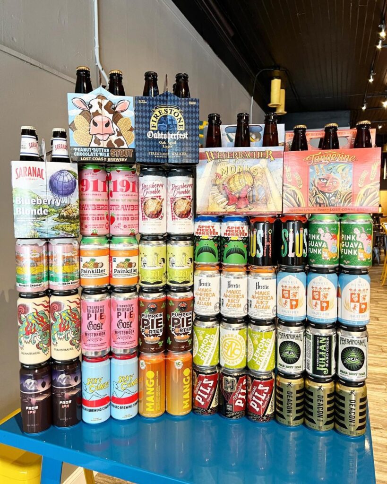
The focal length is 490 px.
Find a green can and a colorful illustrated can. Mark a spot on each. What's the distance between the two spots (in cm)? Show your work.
Green can: at (356, 240), depth: about 111.2 cm
Colorful illustrated can: at (65, 324), depth: about 111.5 cm
Difference in the image plane: about 68.5 cm
Depth difference = 111.5 - 111.2 = 0.3 cm
Distance = sqrt(difference in the image plane^2 + depth difference^2) = sqrt(68.5^2 + 0.3^2) = 68.5 cm
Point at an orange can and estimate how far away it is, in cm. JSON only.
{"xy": [151, 384], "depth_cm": 116.9}
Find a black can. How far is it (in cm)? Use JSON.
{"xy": [66, 393], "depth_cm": 111.9}
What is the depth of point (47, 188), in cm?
109.7
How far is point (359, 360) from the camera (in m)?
1.11
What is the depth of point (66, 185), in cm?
110.7
